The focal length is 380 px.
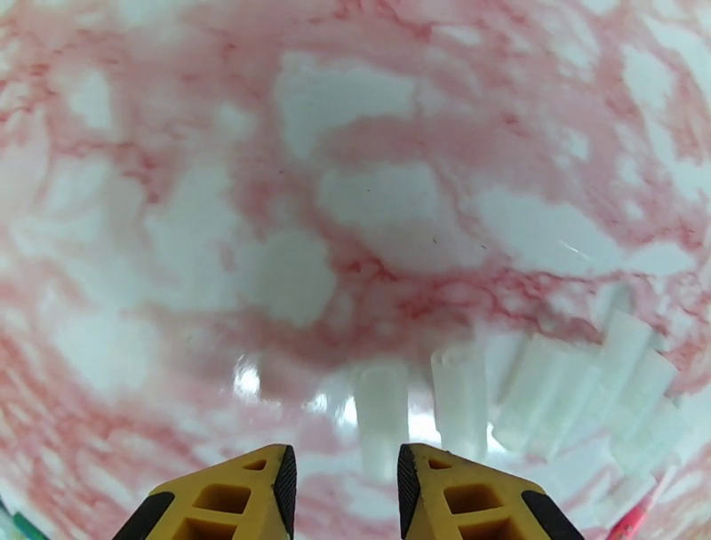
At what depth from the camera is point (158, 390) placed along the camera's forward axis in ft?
0.359

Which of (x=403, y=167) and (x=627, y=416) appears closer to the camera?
(x=403, y=167)

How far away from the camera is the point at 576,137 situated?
88mm

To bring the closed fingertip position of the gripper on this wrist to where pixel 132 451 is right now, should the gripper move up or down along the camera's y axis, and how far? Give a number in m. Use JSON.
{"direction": "down", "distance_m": 0.022}

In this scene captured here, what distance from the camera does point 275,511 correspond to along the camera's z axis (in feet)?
0.211

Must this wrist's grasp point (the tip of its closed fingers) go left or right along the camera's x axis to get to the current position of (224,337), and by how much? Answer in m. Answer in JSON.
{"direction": "left", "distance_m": 0.038}

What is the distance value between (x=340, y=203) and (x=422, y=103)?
34mm

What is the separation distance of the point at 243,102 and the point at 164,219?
1.53 inches

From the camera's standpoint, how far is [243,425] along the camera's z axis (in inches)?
4.40

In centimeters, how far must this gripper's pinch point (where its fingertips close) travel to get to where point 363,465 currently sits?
3.0

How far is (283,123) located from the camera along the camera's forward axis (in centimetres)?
9.0

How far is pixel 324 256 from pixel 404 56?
0.057m

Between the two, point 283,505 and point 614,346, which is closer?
point 283,505

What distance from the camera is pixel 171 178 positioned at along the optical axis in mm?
93

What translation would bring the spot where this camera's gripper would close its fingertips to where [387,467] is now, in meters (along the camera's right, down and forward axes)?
(0.011, 0.017, 0.026)

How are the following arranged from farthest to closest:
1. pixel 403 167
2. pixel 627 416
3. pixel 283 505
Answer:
1. pixel 627 416
2. pixel 403 167
3. pixel 283 505

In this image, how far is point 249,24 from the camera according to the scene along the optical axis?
0.269 feet

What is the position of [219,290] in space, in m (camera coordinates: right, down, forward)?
(-0.036, 0.004, 0.101)

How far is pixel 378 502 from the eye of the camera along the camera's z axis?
121 millimetres

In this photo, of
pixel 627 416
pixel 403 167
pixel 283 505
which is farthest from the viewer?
pixel 627 416

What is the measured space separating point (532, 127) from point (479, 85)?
0.74 inches

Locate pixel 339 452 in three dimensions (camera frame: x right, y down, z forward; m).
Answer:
(-0.003, 0.058, 0.114)

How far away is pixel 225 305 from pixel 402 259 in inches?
1.97

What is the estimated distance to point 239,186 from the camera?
9.4 cm

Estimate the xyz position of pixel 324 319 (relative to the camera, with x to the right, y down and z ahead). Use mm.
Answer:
(-6, 12, 102)

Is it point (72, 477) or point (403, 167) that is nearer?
point (403, 167)

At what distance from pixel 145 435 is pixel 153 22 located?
0.141 meters
